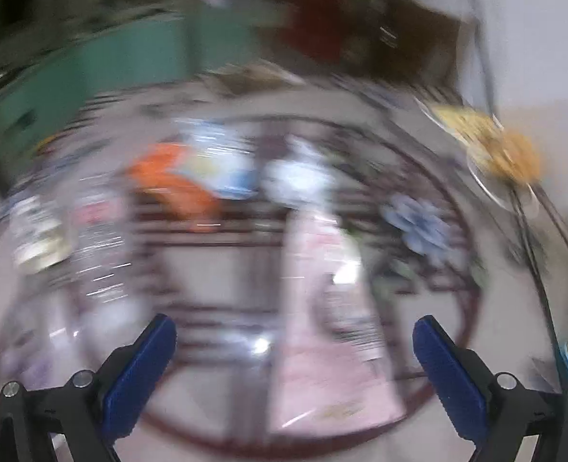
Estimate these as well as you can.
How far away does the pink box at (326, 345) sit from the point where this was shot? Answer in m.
~0.165 metres

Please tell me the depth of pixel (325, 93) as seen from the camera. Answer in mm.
~504 millimetres

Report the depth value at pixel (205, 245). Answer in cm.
~26.8 centimetres

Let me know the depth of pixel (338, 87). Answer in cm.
~52.6 centimetres

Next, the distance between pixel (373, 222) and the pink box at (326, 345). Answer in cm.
~15.7 centimetres

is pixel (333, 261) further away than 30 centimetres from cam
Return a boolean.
false

